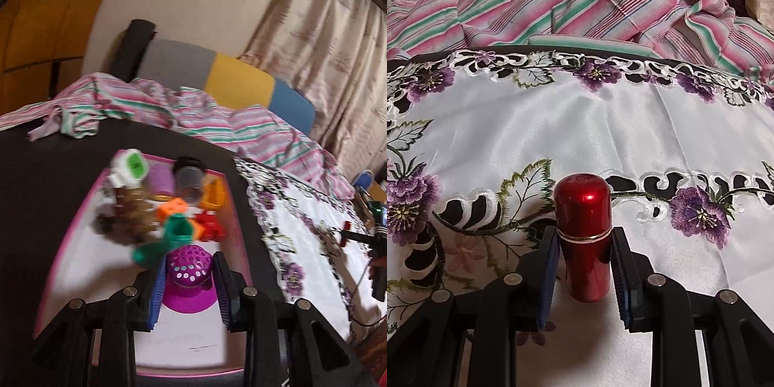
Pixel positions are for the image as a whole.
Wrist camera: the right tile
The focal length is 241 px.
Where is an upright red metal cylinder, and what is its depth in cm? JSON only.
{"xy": [583, 229], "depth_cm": 10.3}
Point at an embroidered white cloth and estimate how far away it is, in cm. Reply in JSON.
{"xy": [585, 139], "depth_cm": 20.1}
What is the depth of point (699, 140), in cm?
22.1
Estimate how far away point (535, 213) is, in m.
0.158
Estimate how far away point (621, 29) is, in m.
0.358
